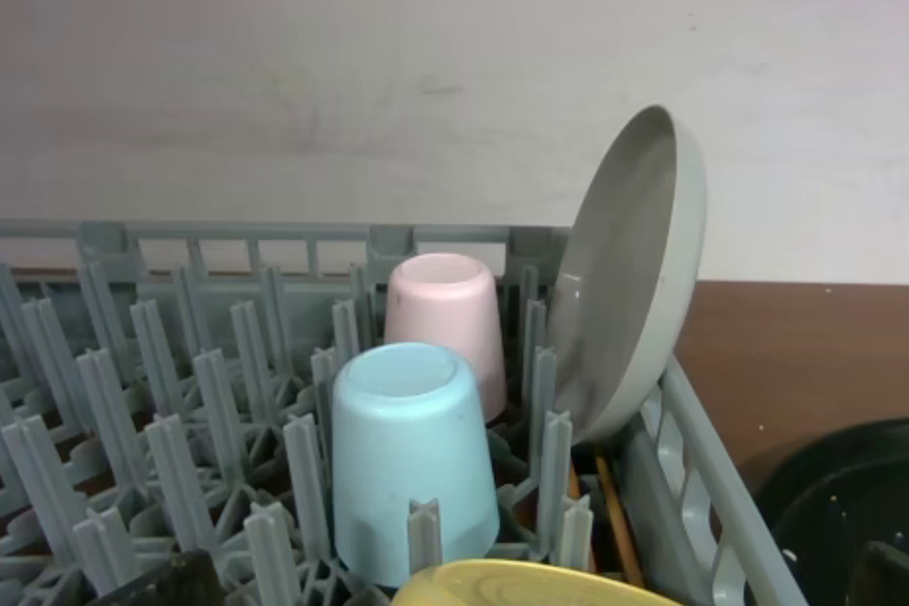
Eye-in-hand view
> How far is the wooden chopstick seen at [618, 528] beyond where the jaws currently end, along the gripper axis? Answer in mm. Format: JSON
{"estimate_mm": 173}
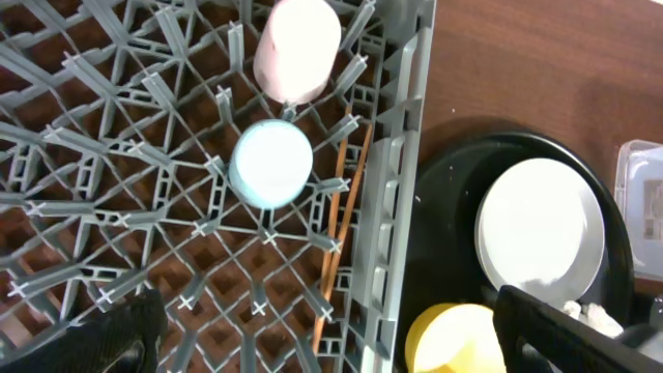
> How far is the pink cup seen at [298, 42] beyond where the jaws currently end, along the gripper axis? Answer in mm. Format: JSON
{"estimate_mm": 209}
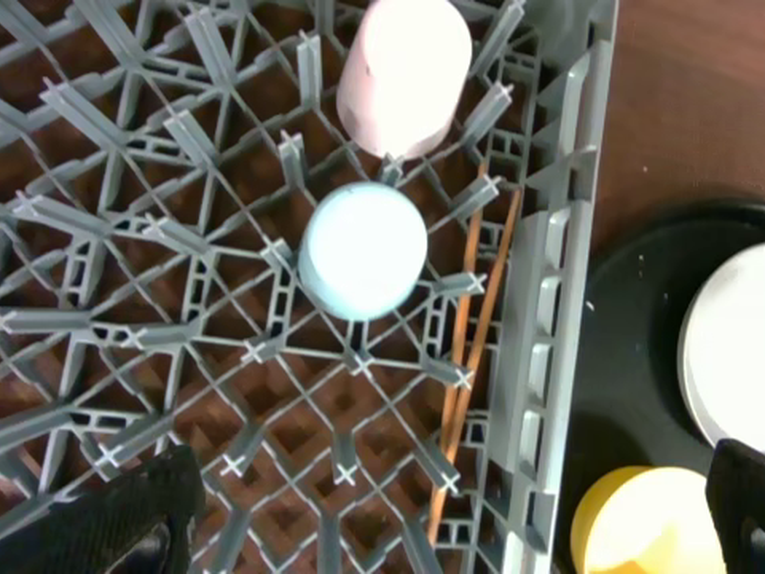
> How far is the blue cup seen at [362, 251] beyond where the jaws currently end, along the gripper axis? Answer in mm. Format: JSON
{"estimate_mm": 157}
